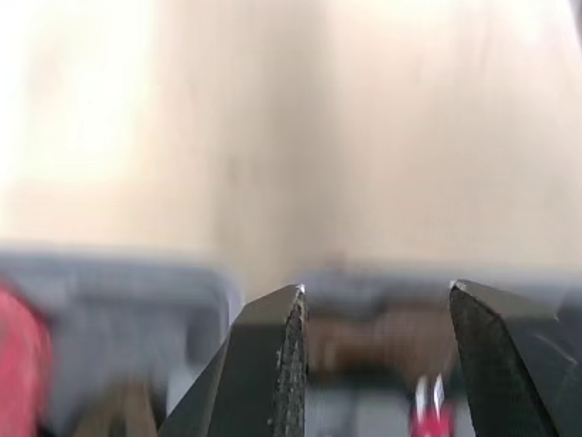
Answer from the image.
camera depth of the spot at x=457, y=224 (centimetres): 21.3
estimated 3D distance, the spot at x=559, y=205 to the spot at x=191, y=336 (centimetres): 15.3
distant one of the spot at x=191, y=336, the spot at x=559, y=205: spot at x=559, y=205
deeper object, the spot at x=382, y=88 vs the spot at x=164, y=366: spot at x=382, y=88
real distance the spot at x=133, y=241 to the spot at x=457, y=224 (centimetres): 11.9
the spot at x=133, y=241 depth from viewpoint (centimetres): 19.7
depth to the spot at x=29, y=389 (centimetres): 15.2
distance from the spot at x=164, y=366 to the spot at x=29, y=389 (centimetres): 3.6
